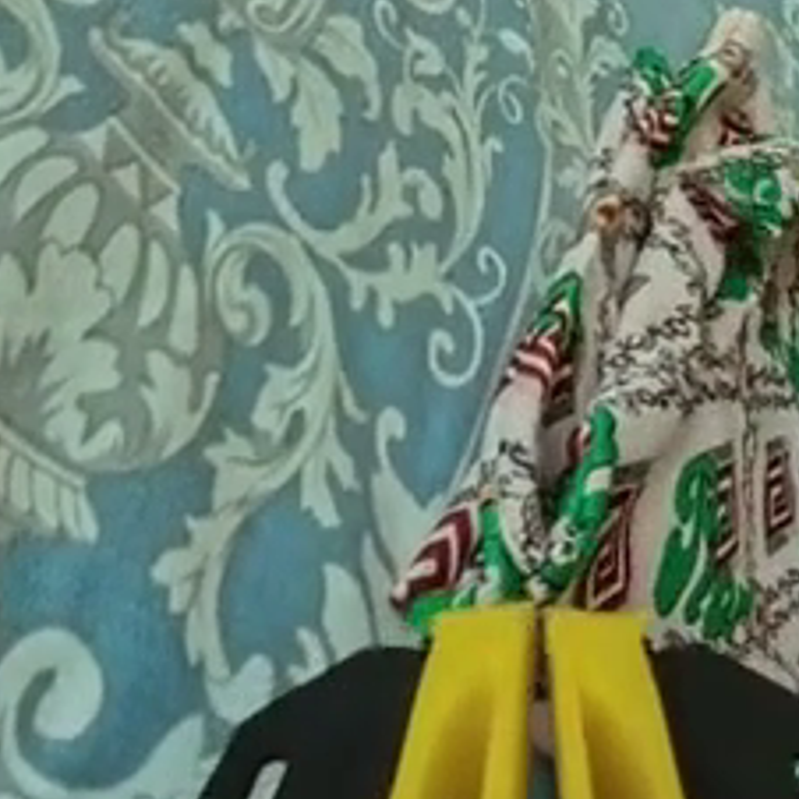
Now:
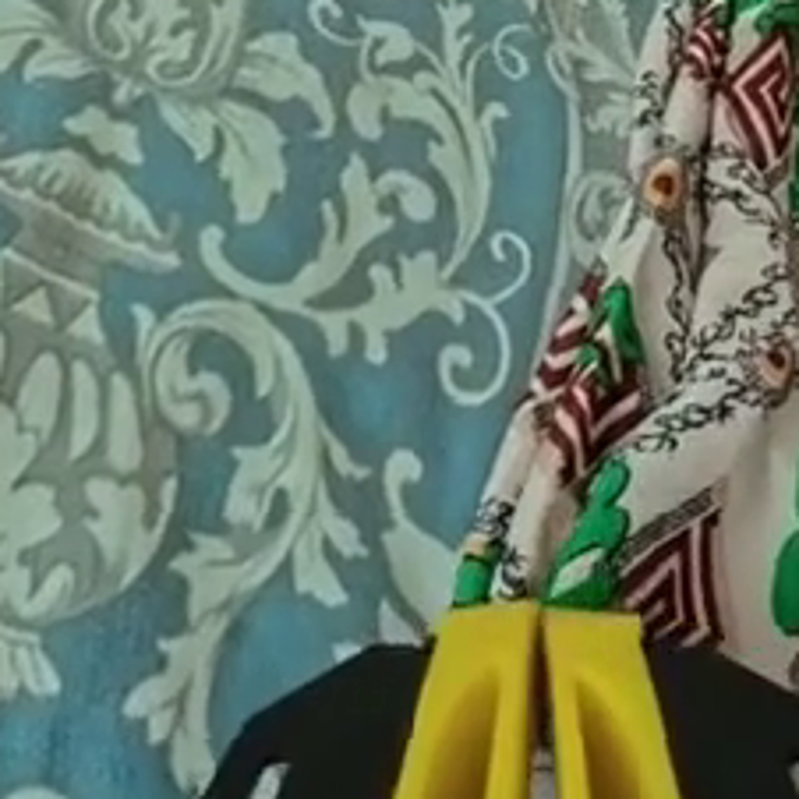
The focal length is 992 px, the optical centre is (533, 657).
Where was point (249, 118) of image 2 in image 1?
[319, 80]
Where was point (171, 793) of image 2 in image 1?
[182, 664]
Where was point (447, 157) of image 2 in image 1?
[455, 170]
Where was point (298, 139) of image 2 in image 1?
[353, 113]
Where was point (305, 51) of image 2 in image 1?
[367, 40]
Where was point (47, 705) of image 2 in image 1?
[82, 550]
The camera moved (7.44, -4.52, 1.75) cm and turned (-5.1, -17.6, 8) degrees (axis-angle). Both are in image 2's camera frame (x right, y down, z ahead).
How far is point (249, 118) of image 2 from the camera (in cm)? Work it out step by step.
Same point in image 1: (319, 80)
Lens distortion: too large to triangulate
Depth ≈ 25.8 cm
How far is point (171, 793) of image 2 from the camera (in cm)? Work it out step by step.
Same point in image 1: (182, 664)
Lens distortion: too large to triangulate
Depth ≈ 22.7 cm
